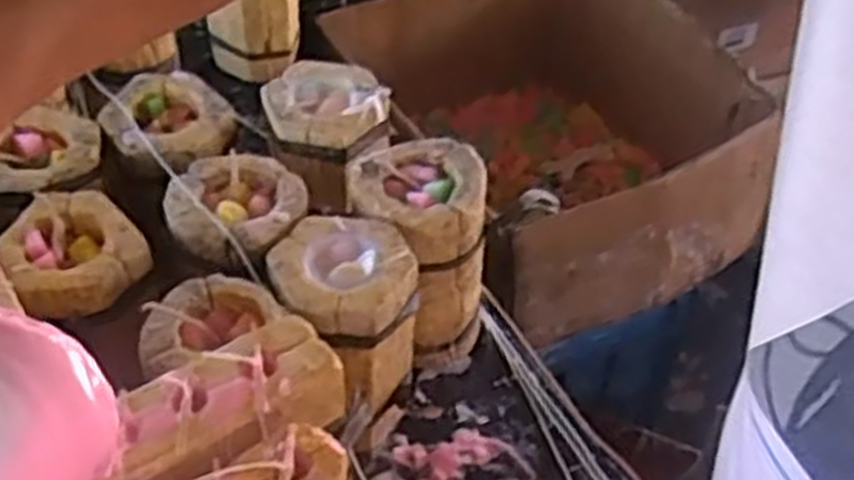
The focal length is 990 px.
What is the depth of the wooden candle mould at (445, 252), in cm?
75.3
